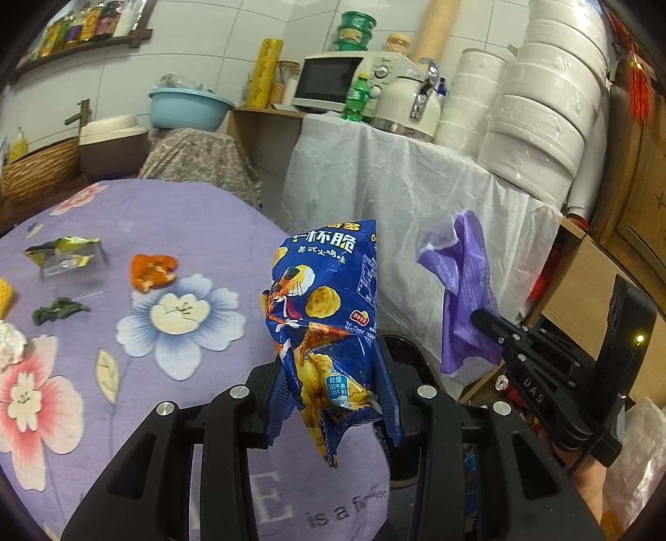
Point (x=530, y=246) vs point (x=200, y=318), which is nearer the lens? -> point (x=200, y=318)
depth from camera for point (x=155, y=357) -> roughly 17.6 cm
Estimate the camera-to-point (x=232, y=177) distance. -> roughly 79.4 cm
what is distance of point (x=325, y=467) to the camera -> roughly 14.7 cm
